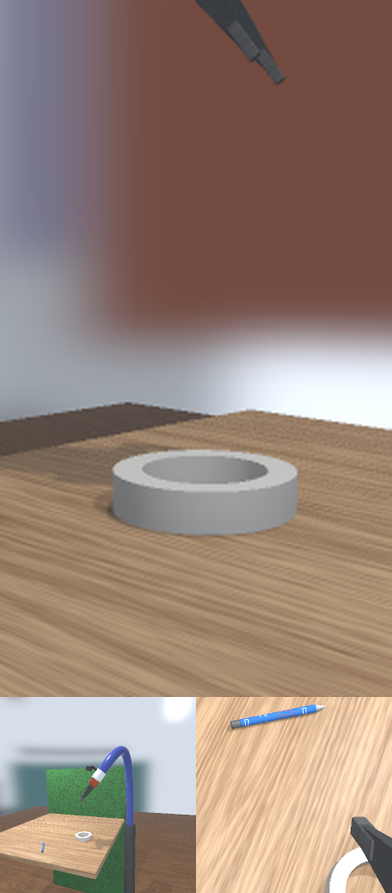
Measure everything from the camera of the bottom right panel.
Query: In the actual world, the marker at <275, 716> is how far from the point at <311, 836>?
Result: 17.3 cm
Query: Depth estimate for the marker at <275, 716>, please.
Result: 51.4 cm
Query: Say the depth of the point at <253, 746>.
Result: 50.5 cm
